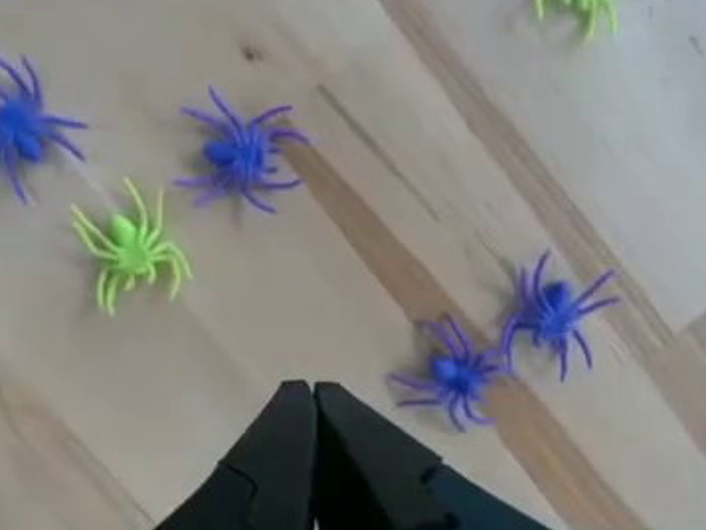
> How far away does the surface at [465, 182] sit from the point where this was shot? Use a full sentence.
The z-distance from the camera to the surface at [465, 182] is 17.8 cm.
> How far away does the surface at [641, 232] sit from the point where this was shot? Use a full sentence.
The z-distance from the camera to the surface at [641, 232] is 18.9 cm.
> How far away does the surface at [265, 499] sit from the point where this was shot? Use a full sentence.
The z-distance from the camera to the surface at [265, 499] is 6.4 cm.
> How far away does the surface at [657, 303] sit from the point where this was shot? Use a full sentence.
The z-distance from the camera to the surface at [657, 303] is 19.2 cm.
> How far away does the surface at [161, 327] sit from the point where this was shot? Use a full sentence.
The z-distance from the camera to the surface at [161, 327] is 16.4 cm.
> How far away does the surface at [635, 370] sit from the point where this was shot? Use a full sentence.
The z-distance from the camera to the surface at [635, 370] is 19.3 cm.
